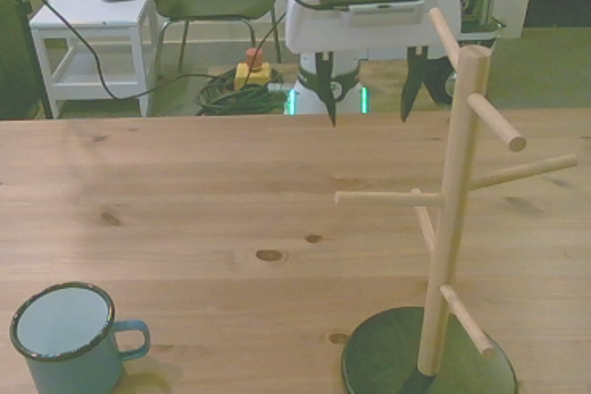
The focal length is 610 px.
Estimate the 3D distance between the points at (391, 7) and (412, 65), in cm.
7.8
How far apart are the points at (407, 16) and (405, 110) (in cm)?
11.9
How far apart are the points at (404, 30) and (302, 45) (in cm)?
11.6
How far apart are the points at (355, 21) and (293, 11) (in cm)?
7.2
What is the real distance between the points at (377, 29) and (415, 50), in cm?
5.6
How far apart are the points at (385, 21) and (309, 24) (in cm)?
8.6
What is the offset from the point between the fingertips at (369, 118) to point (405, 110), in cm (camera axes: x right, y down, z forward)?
4.1, -0.8, -1.8
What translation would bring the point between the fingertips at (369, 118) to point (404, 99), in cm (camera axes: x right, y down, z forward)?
3.7, -2.1, -2.5
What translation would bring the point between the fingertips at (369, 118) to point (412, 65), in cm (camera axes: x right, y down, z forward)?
4.1, -5.9, -4.5
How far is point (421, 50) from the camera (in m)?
0.714
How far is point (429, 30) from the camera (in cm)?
69.6
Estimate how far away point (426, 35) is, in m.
0.699
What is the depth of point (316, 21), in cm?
69.3
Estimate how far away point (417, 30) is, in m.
0.696
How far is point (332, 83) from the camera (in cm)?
73.6
